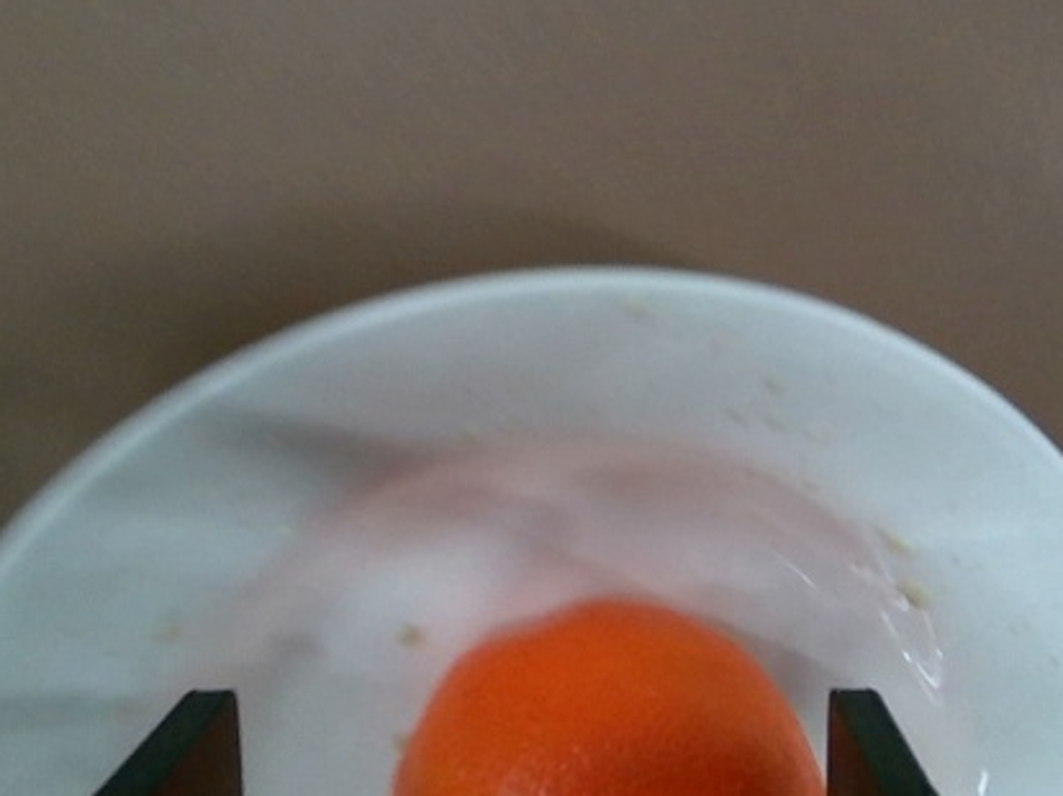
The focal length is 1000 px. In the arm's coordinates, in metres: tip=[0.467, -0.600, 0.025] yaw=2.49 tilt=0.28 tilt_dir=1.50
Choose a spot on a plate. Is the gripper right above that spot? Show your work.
Plate: pixel (537, 427)
Spot straight below the gripper: (536, 710)
Offset right in the picture ~ 0.004 m
Offset up in the picture ~ 0.043 m
Picture right, in the arm's axes = (cos(yaw), sin(yaw)) = (cos(2.49), sin(2.49)) = (-0.795, 0.606)
Picture up, in the arm's axes = (-sin(yaw), cos(yaw)) = (-0.606, -0.795)
Move = offset right * picture right + offset up * picture up = 0.004 * (-0.795, 0.606) + 0.043 * (-0.606, -0.795) = (-0.029, -0.032) m
Target = tip + move = (0.467, -0.600) + (-0.029, -0.032) = (0.438, -0.632) m
Length of the move = sqrt((-0.029)**2 + (-0.032)**2) = 0.043 m
Lined up (within 0.02 m)? 0.043 >= 0.02, so no
